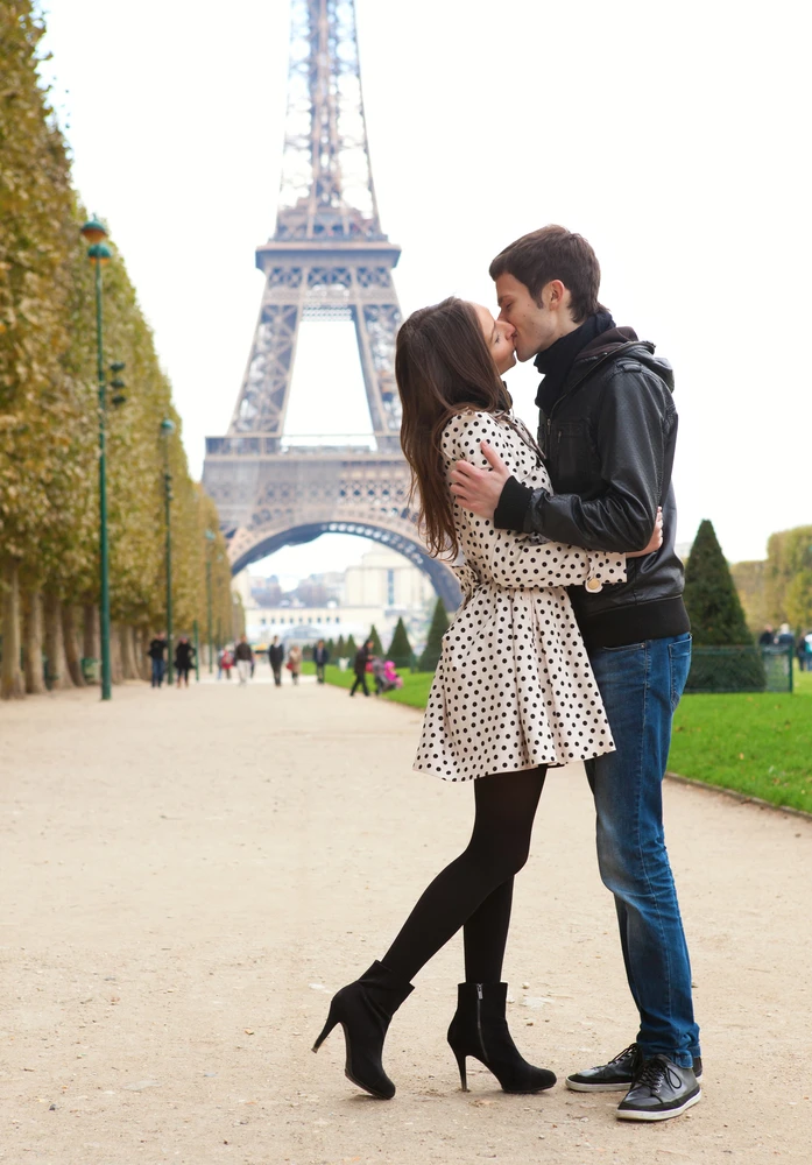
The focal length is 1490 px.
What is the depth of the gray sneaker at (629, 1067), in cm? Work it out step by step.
Edges: (565, 1080), (701, 1060)
Physical span across the line of sight ≈ 32.3 cm
Apparent span = √((701 − 565)² + (1080 − 1060)²) = 137 px
Distance from the camera = focal length × physical span ÷ apparent span = 1490 × 32.3 ÷ 137 = 351.3 cm
